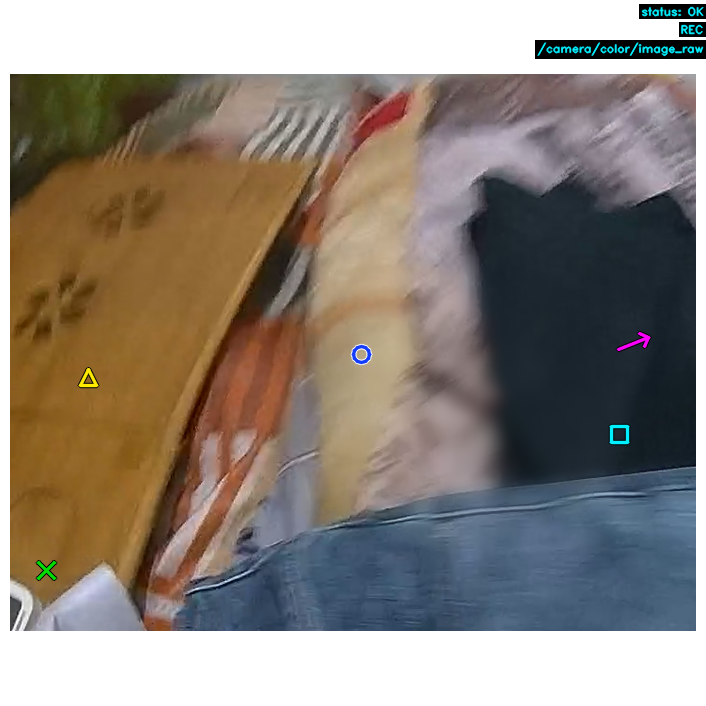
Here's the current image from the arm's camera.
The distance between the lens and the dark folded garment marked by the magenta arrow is 12.1 inches.
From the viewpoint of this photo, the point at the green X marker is 11.1 inches away.
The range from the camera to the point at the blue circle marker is 13.4 inches.
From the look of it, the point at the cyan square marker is 10.4 inches from the camera.
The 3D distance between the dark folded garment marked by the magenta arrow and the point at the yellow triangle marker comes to 14.3 inches.
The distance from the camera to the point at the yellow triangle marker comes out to 14.9 inches.
